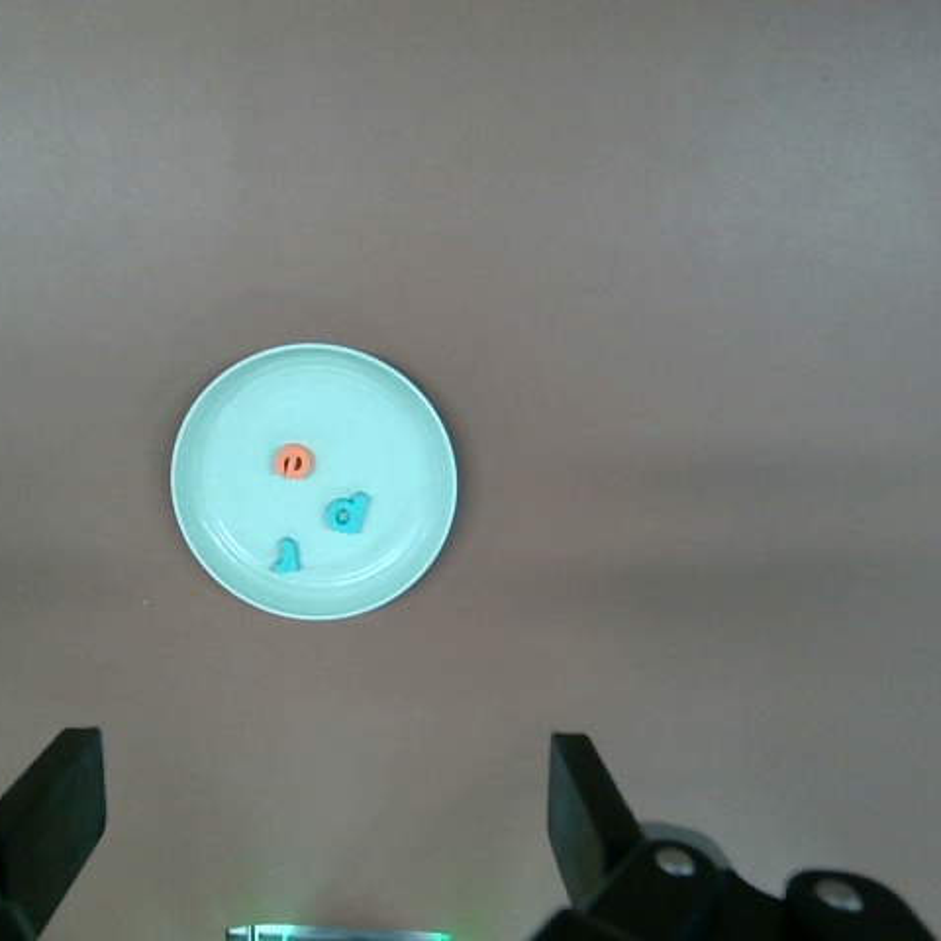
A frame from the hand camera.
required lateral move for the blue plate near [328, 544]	Left.
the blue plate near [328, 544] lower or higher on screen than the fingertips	Higher.
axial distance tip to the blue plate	15.5 inches.
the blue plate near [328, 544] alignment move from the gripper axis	Left 1.0 inches / down 1.5 inches.
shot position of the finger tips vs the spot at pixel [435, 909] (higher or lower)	Higher.
